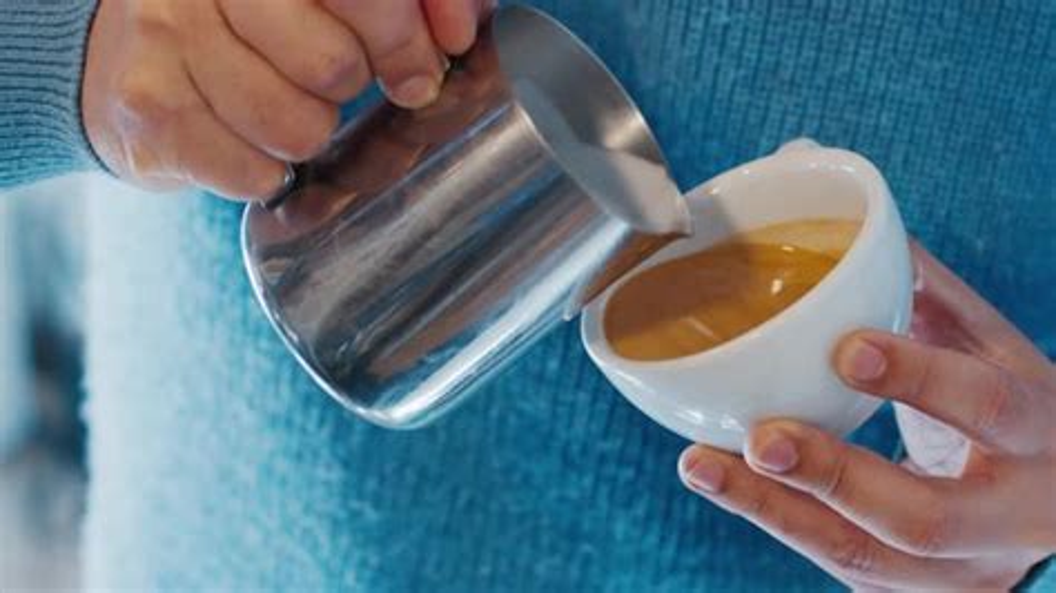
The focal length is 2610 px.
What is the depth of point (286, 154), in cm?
66.7
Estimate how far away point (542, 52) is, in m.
0.678
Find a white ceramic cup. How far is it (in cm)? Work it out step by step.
Location: (796, 331)
Edges: (678, 433), (878, 172)
Apparent span = √((878 − 678)² + (433 − 172)²) = 329 px
Actual span ≈ 8.5 cm
Depth = focal length × actual span ÷ apparent span = 2610 × 8.5 ÷ 329 = 67.4 cm
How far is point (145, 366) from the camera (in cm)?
86.2
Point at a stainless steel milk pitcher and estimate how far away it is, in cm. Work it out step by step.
Location: (462, 226)
Edges: (292, 351), (627, 96)
Apparent span = √((627 − 292)² + (351 − 96)²) = 421 px
Actual span ≈ 10.8 cm
Depth = focal length × actual span ÷ apparent span = 2610 × 10.8 ÷ 421 = 67.0 cm
